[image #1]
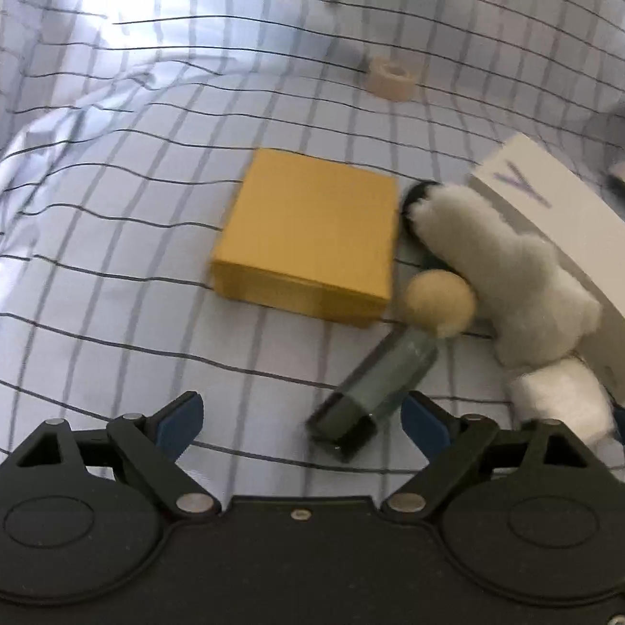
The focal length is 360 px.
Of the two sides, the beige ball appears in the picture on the right.
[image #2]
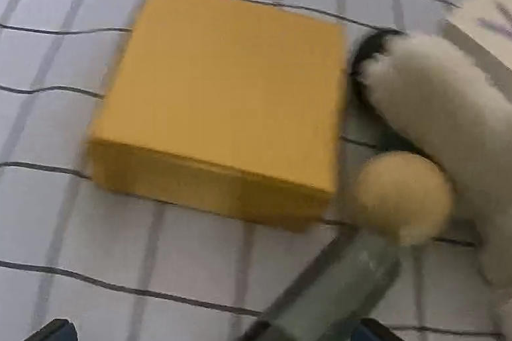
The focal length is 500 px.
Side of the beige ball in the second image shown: right.
